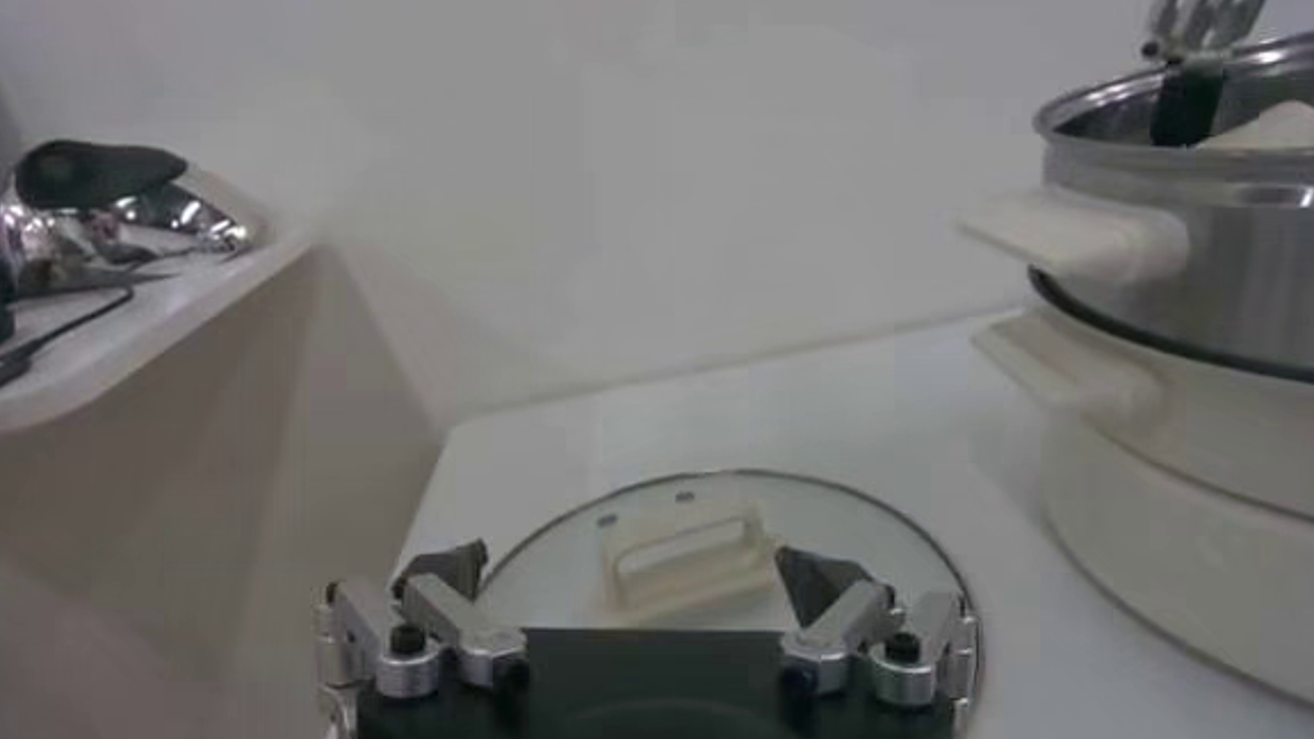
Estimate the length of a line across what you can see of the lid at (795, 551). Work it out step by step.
Real span ≈ 25.9 cm
Opposite edges: (519, 546), (944, 554)
Apparent span = √((944 - 519)² + (554 - 546)²) = 425 px
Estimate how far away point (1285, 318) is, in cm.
24.4
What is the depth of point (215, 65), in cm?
59.1
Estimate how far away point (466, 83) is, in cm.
59.6
